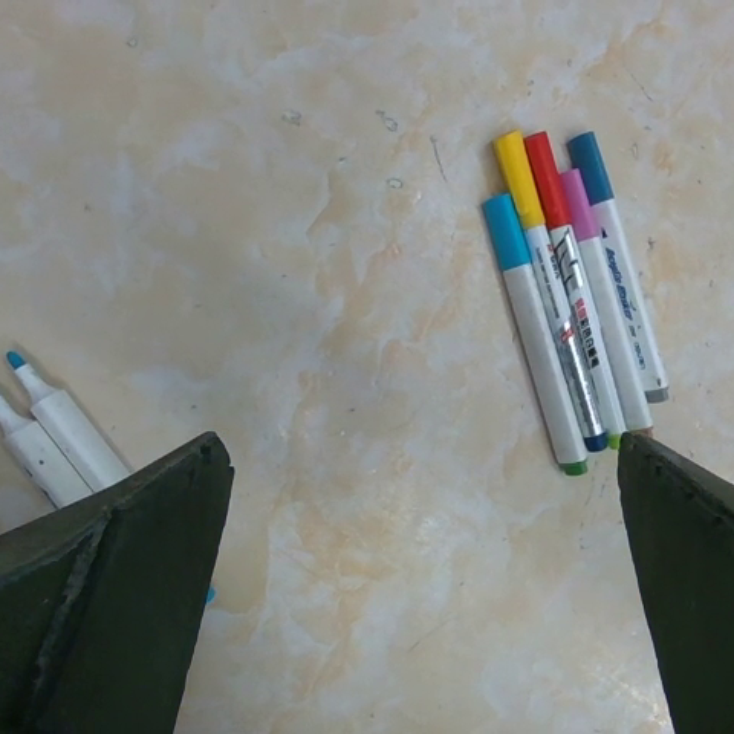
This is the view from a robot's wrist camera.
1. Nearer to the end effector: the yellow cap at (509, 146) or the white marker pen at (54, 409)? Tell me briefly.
The answer is the white marker pen.
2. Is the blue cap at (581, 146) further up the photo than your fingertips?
Yes.
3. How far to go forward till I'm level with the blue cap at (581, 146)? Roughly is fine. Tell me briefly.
175 millimetres forward.
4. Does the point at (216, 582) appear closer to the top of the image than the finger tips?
No.
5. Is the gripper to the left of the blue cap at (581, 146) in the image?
Yes.
